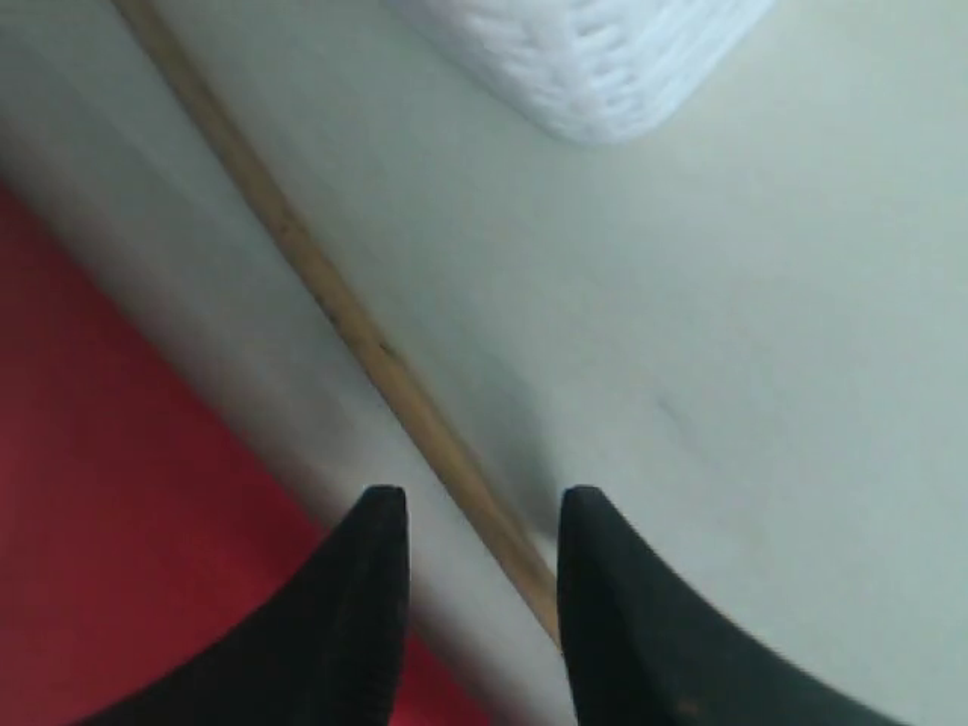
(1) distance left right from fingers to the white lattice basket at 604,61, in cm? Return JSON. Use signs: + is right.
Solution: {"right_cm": 1.6}
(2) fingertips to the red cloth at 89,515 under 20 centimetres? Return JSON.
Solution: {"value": true}
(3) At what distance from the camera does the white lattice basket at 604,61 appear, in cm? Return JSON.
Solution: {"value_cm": 10.6}
